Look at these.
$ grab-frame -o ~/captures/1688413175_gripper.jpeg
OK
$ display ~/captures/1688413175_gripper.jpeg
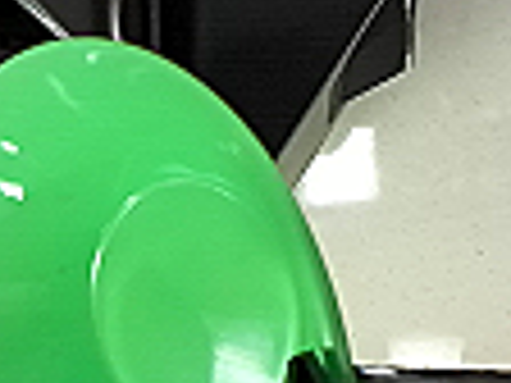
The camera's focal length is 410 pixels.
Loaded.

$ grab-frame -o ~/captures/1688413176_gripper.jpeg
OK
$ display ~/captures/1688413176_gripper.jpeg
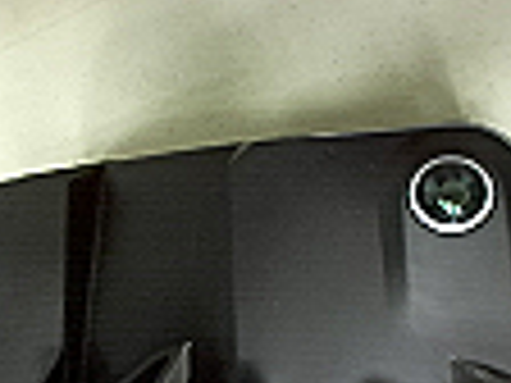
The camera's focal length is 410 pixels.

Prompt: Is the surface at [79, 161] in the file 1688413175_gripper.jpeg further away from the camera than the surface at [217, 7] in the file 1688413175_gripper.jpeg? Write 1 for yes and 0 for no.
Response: 0

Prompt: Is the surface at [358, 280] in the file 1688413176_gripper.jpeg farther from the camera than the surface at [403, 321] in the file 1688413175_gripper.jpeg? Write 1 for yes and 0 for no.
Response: 0

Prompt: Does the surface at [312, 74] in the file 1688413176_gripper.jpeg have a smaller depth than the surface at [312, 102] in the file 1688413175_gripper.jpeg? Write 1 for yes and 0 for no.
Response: 0

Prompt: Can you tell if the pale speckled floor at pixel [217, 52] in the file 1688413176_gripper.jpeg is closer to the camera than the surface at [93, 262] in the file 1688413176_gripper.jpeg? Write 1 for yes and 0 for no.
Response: 0

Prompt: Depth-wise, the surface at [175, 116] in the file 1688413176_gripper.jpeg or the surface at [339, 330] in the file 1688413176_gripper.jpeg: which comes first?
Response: surface at [339, 330] in the file 1688413176_gripper.jpeg

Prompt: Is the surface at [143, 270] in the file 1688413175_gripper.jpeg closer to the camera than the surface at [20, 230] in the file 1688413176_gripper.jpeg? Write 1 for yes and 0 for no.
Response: 1

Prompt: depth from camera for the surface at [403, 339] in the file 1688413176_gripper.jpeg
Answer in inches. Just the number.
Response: 11.3

